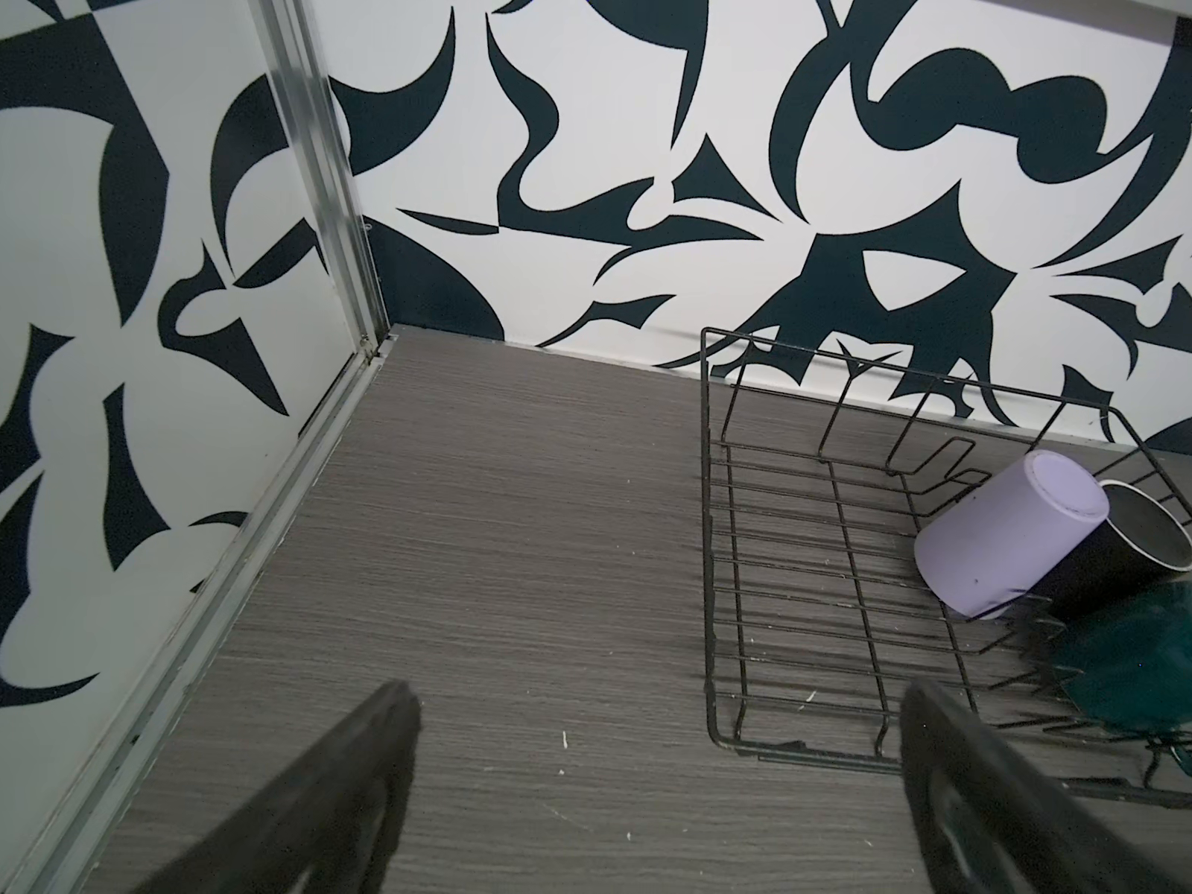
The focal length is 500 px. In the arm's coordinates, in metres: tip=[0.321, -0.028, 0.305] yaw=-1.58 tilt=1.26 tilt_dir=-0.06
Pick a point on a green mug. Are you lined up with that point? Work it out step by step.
Green mug: at (1173, 656)
Spot straight below the gripper: (568, 881)
Gap right in the picture ≈ 0.392 m
Gap up in the picture ≈ 0.105 m
Picture right, in the arm's axes = (cos(yaw), sin(yaw)) = (cos(-1.58), sin(-1.58)) = (-0.009, -1.000)
Picture up, in the arm's axes = (-sin(yaw), cos(yaw)) = (1.000, -0.009)
Move = gap right · picture right + gap up · picture up = 0.392 · (-0.009, -1.000) + 0.105 · (1.000, -0.009) = (0.101, -0.393) m
New position = tip + move = (0.321, -0.028) + (0.101, -0.393) = (0.422, -0.421) m
Distance to move = √(0.101² + (-0.393)²) = 0.406 m
Lined up (within 0.02 m)? 0.406 ≥ 0.02, so no
